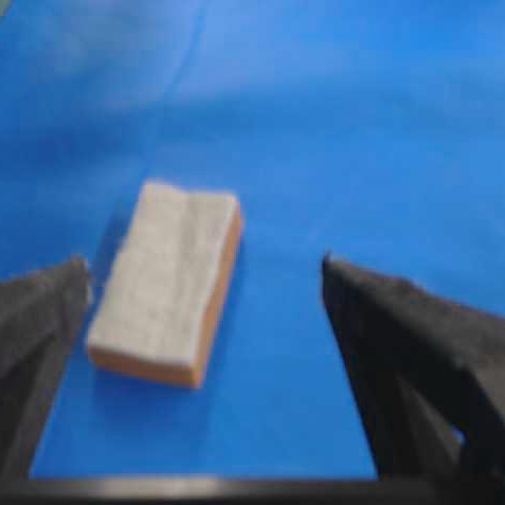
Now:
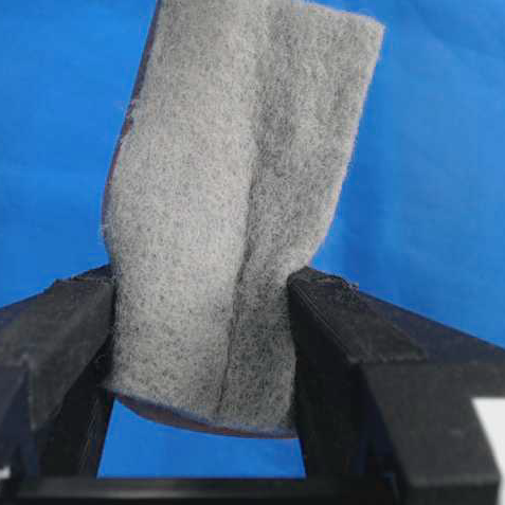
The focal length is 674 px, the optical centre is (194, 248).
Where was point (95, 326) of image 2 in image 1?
on the gripper
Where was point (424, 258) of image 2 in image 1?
out of view
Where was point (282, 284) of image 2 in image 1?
moved
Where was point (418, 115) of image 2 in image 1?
out of view
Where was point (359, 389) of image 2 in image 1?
on the gripper
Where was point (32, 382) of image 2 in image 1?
on the gripper
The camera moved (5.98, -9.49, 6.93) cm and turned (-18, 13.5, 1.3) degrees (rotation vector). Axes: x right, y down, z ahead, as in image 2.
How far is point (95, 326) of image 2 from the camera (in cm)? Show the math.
In image 1: it moves with the camera, so can't triangulate
Estimated depth ≈ 11.8 cm
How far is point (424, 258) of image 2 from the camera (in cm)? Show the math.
In image 1: out of view, so can't triangulate
Estimated depth ≈ 29.5 cm
